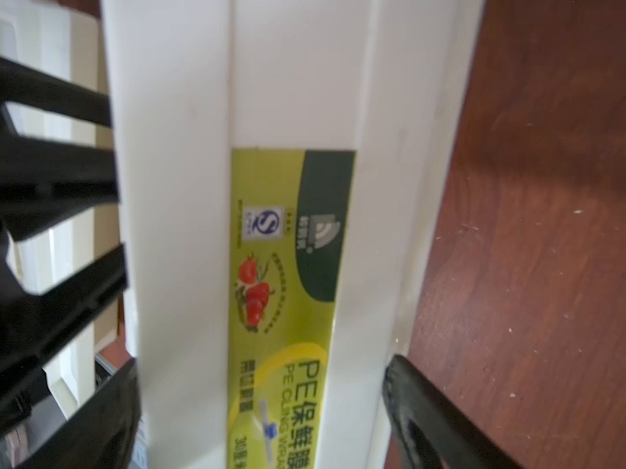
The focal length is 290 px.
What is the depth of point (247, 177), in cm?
6.3
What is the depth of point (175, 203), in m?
0.062
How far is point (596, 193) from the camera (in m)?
0.123
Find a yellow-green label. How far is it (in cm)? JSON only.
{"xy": [291, 187], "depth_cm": 6.6}
